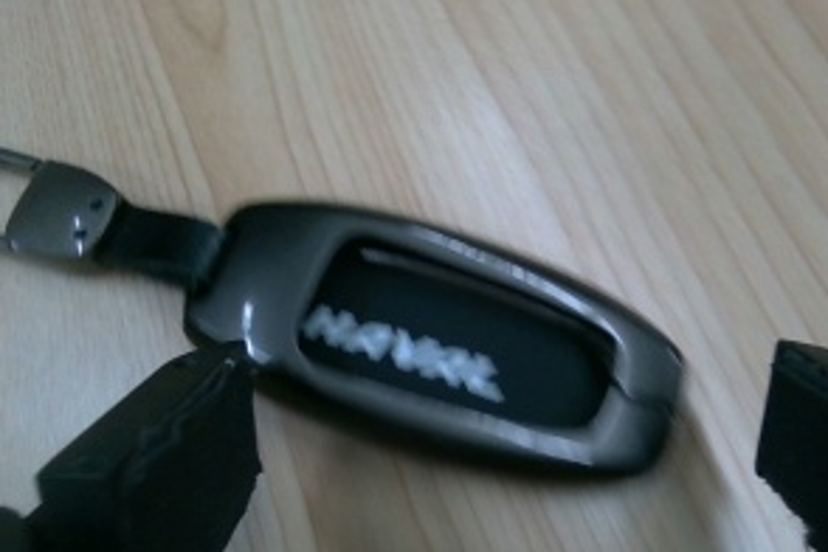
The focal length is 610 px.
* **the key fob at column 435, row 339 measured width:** 3.8 cm
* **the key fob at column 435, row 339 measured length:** 9.2 cm
